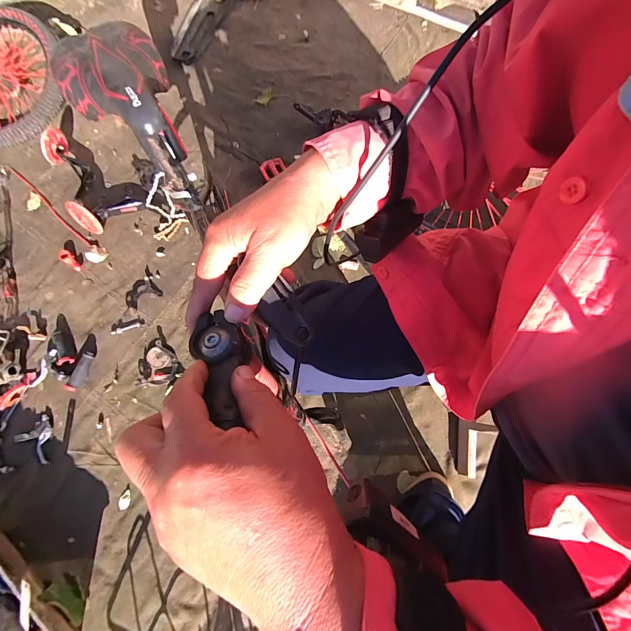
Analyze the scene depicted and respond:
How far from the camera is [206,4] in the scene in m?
1.199

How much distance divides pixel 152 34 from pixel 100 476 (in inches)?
58.13

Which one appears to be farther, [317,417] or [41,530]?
[41,530]

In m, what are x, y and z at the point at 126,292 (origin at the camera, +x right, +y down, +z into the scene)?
(-0.536, -0.066, 0.883)

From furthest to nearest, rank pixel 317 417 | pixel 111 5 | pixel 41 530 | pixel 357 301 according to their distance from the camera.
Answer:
pixel 111 5 > pixel 41 530 > pixel 317 417 > pixel 357 301

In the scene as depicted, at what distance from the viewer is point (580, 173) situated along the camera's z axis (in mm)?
163

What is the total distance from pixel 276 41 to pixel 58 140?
826 mm

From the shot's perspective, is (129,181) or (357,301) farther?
(129,181)

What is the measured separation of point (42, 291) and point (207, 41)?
3.460 feet

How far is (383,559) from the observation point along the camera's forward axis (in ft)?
0.512

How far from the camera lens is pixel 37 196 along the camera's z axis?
3.271 ft

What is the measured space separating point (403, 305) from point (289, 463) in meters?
0.211

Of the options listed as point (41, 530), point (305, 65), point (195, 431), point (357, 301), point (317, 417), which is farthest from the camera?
point (305, 65)

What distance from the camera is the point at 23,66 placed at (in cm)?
106.8

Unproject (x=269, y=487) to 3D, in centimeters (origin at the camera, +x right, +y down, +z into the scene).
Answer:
(-2.2, 8.1, 14.7)

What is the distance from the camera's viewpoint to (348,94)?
3.311 feet

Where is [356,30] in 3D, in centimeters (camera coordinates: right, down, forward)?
(14.6, -102.2, 111.9)

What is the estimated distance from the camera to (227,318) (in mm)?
235

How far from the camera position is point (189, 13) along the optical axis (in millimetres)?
1187

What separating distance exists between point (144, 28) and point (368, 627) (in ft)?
5.592

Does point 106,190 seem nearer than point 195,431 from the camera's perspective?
No

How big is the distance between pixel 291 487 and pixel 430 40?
1.401 m

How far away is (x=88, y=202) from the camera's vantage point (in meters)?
0.966
